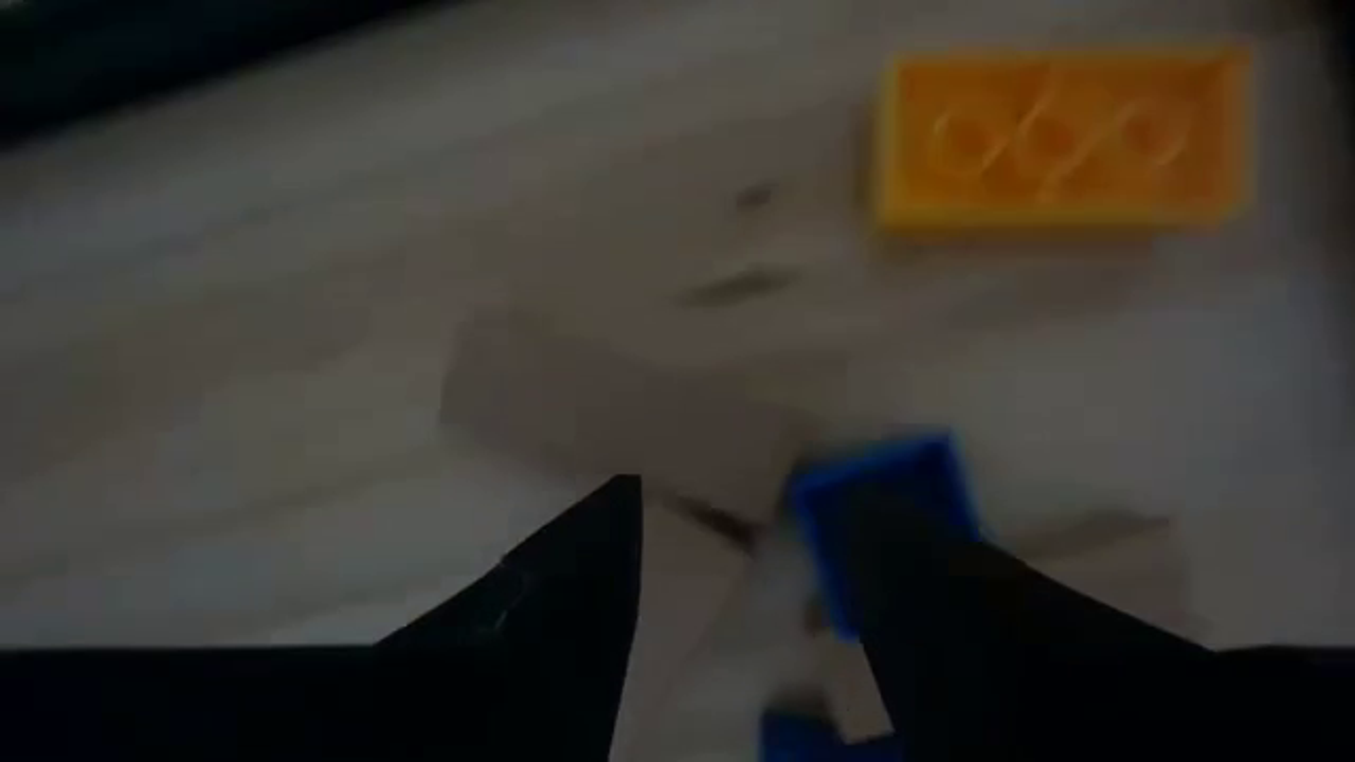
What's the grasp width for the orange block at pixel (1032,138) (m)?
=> I'd estimate 0.033 m.
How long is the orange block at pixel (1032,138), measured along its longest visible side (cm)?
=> around 6.6 cm
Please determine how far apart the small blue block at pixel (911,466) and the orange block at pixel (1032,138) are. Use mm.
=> That's roughly 67 mm.
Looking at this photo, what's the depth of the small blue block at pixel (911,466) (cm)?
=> It's roughly 13.7 cm from the lens.
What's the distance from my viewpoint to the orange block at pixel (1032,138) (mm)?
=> Approximately 130 mm.
